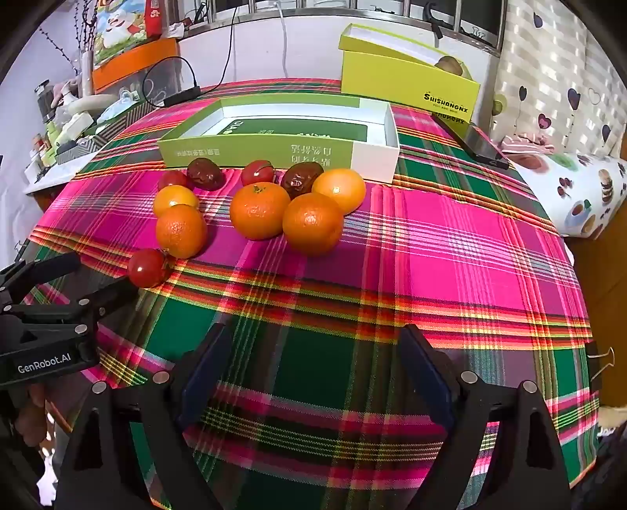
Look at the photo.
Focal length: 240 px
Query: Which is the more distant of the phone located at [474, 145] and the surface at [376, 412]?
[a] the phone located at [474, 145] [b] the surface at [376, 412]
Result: a
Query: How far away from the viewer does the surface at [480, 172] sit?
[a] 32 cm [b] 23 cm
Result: b
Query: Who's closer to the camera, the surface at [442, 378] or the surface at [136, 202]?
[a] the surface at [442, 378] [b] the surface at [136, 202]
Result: a
